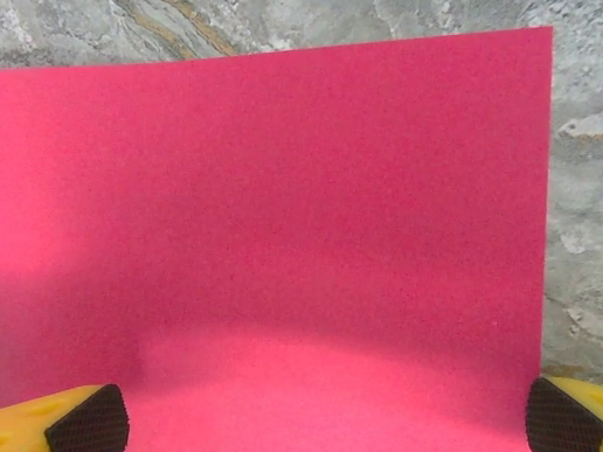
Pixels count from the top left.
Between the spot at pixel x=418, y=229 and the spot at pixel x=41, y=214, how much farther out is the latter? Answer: 2.1 centimeters
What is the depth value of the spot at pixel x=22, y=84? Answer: 10.7 centimeters
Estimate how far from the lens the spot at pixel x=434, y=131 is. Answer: 8.7 centimeters
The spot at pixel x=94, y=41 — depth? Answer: 10.2 centimeters
